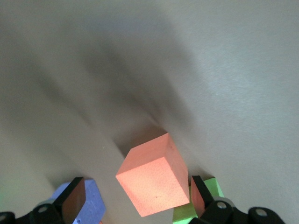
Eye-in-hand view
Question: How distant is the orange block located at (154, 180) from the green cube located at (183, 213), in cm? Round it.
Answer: 6

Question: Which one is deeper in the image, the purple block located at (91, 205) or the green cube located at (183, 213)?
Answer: purple block

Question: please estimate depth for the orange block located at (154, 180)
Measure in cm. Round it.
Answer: 19

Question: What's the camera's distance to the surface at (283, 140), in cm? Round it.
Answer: 21

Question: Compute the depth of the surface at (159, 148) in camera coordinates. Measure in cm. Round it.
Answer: 20

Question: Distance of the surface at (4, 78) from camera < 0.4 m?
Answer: yes

